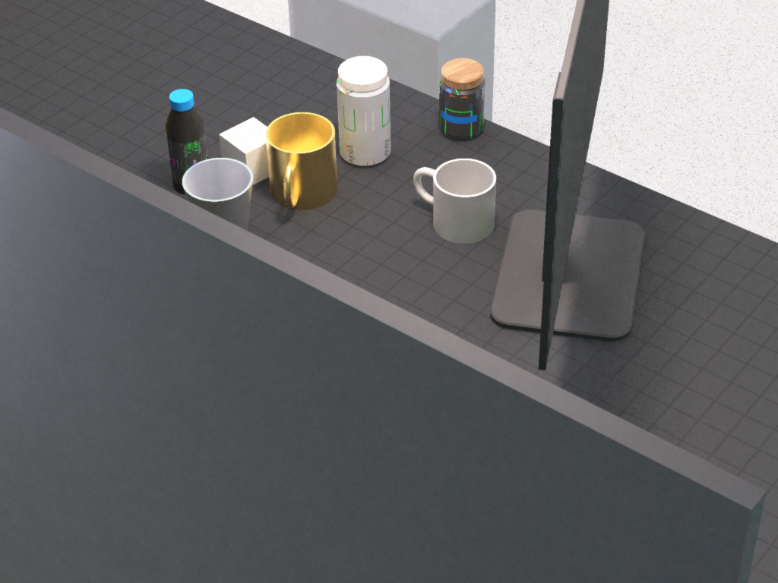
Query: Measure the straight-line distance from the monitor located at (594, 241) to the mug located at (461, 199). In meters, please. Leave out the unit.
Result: 0.18
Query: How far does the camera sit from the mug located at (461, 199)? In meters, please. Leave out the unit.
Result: 2.06
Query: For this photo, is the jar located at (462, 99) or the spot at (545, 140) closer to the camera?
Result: jar located at (462, 99)
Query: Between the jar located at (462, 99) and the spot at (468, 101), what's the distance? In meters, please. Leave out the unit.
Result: 0.01
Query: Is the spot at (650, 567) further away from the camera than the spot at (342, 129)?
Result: no
